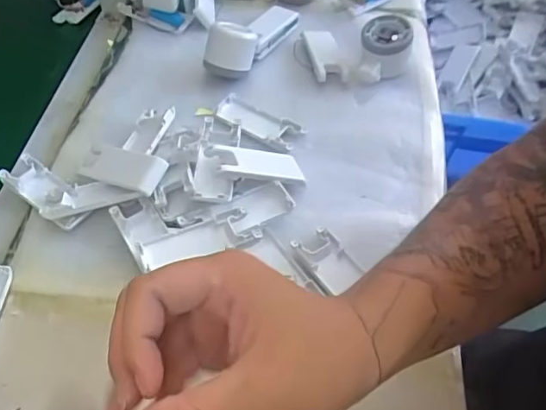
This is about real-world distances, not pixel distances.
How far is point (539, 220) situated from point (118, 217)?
1.099ft

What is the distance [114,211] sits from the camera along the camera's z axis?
0.478 metres

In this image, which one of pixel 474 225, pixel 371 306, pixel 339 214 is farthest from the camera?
pixel 339 214

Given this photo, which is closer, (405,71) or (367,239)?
(367,239)

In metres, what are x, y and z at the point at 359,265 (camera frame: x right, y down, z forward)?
(0.075, 0.053, 0.478)

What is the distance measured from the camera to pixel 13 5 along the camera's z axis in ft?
3.061

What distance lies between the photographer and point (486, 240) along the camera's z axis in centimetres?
32.8

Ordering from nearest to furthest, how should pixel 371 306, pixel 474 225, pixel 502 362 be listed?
pixel 371 306 → pixel 474 225 → pixel 502 362

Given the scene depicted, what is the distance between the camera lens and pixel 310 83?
629 millimetres

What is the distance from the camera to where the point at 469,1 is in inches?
37.73

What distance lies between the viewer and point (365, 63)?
62.3cm

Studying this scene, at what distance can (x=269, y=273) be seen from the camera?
10.32 inches

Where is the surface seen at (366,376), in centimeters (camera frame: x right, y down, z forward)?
(4.4, 8.3, 26.5)

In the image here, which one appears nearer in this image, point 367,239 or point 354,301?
point 354,301

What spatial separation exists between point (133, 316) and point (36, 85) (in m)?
0.956

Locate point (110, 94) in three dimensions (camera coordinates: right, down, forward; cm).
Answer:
(-19.3, -13.2, 60.2)

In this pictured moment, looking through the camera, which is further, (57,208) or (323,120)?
(323,120)

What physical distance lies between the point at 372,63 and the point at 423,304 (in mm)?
395

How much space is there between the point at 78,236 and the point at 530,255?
0.367 metres

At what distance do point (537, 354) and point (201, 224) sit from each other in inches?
11.04

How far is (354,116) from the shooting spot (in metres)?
0.607

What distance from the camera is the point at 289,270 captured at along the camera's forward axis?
47.5cm

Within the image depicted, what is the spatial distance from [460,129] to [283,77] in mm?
241
